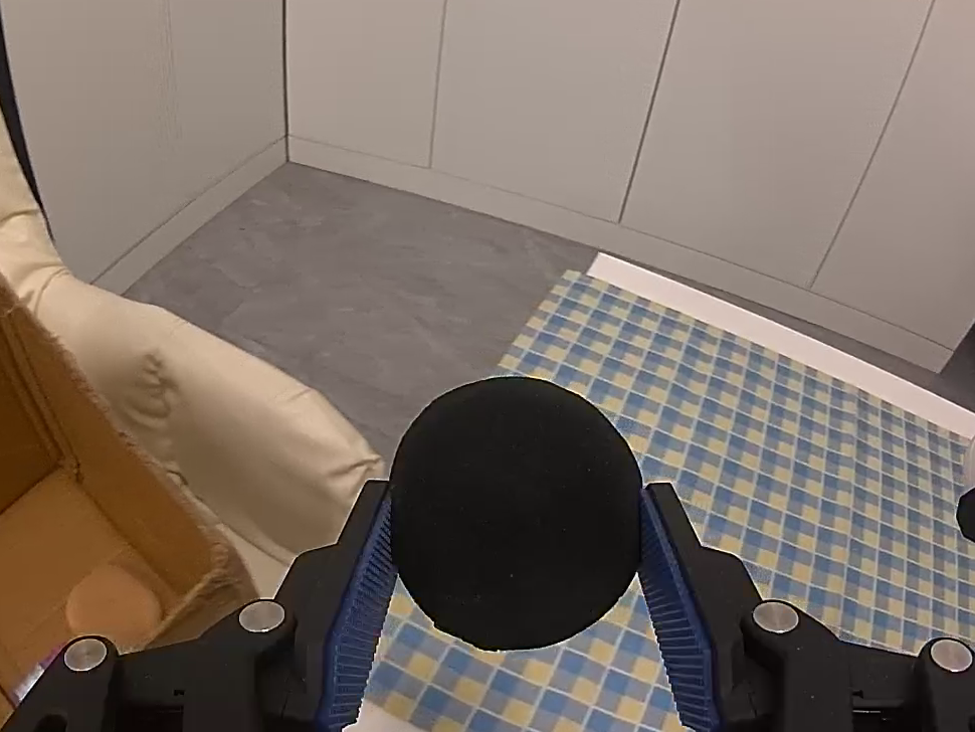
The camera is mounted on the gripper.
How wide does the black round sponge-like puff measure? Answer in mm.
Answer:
About 44mm
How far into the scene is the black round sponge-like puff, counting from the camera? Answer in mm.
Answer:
About 105mm
